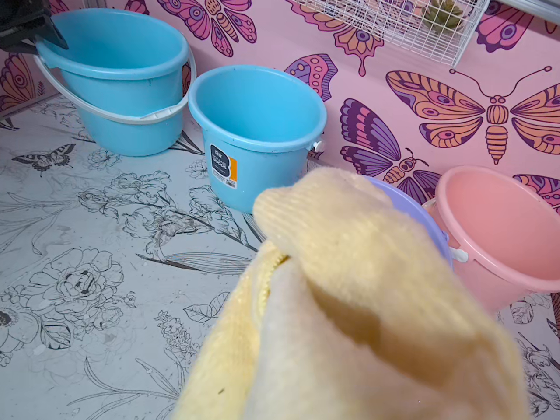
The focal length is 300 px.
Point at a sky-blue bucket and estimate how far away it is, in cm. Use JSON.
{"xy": [258, 113], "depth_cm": 57.8}
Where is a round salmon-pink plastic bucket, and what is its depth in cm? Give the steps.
Location: (517, 243)
Opposite edges: (477, 166), (530, 292)
Span in pixels = √((530 − 477)² + (292 − 166)²) = 137 px
True span ≈ 20.6 cm
Distance = focal length × true span / span in pixels = 300 × 20.6 / 137 = 45.1 cm
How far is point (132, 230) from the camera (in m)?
0.486
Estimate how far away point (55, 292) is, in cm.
40.2
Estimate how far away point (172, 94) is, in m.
0.517
